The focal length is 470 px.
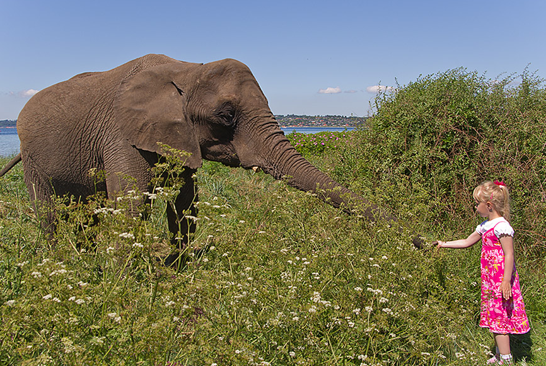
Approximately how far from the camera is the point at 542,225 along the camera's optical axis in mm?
5741

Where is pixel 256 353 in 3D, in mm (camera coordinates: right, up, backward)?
(-89, -935, -2555)

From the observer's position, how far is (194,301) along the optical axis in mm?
2857

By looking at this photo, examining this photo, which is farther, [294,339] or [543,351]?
[543,351]

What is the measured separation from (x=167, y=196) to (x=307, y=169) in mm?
1885

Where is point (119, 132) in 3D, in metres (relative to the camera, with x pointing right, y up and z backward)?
(-1.61, 0.53, -4.84)

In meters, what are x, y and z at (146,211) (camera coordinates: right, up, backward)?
(-0.88, -0.20, -3.23)

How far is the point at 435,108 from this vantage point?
22.1ft

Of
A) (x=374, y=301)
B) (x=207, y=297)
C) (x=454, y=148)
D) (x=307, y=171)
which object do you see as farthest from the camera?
(x=454, y=148)

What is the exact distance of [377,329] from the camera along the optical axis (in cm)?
302

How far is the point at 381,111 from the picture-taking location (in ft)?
24.5

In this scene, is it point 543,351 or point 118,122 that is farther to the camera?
point 118,122

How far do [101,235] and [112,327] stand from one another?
642 millimetres

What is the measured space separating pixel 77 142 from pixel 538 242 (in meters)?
5.46

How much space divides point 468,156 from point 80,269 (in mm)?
5286

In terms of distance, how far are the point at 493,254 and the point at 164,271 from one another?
268 cm

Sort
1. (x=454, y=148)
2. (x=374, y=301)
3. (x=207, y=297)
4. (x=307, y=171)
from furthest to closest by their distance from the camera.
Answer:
1. (x=454, y=148)
2. (x=307, y=171)
3. (x=374, y=301)
4. (x=207, y=297)

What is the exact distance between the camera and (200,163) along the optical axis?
4.55m

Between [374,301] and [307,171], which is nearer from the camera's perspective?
[374,301]

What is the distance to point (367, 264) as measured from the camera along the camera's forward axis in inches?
140

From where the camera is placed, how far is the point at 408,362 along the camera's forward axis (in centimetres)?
340

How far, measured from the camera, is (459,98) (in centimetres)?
670

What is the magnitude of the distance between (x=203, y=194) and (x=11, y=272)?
395cm
